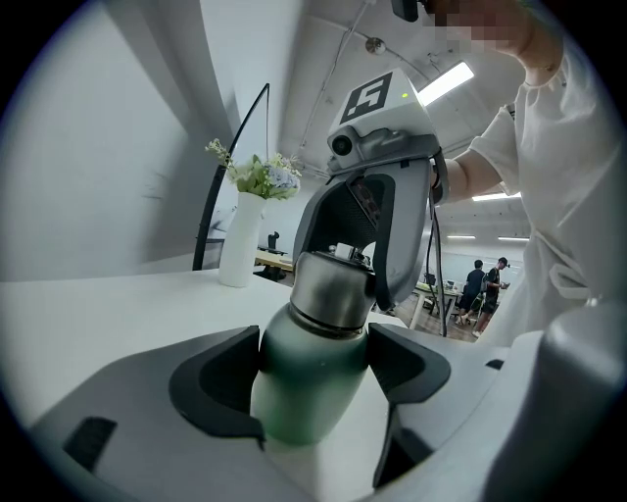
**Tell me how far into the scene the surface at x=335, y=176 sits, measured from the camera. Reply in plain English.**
Close to 13.7 cm.

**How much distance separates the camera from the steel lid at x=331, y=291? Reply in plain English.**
Close to 7.8 cm.

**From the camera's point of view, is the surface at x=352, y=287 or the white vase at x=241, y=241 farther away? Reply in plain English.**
The white vase at x=241, y=241, by depth.

